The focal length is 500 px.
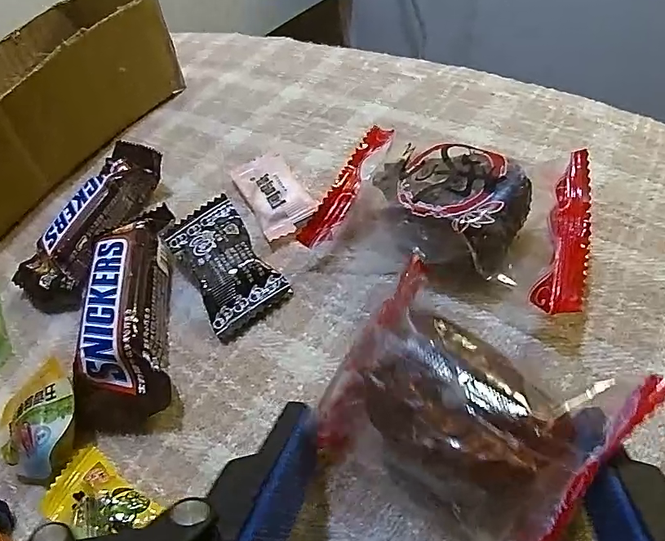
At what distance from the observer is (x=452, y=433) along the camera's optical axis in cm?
9.1

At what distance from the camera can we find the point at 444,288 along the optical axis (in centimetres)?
15.1

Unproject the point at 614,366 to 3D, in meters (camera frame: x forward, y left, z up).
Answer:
(0.121, -0.077, -0.027)

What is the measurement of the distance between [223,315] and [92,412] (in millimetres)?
56

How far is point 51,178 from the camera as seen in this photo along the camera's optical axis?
23.6 centimetres

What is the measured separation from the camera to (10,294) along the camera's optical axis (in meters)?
0.20

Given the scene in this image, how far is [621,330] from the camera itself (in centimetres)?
12.7

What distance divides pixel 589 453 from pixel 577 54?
61.7 cm

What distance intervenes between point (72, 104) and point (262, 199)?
131mm

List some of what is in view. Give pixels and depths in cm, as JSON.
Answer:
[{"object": "red-edged date bag", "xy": [476, 433], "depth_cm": 8.9}]

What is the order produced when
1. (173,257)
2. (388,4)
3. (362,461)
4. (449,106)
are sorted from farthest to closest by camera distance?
(388,4), (449,106), (173,257), (362,461)

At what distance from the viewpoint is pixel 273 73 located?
0.26 meters

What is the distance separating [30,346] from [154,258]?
69 mm

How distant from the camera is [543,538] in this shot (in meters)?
0.09

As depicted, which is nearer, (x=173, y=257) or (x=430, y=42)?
(x=173, y=257)

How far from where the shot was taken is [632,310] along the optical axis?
0.426 ft

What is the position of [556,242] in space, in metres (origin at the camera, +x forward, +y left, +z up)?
(0.131, -0.062, 0.008)

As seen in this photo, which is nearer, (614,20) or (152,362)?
(152,362)
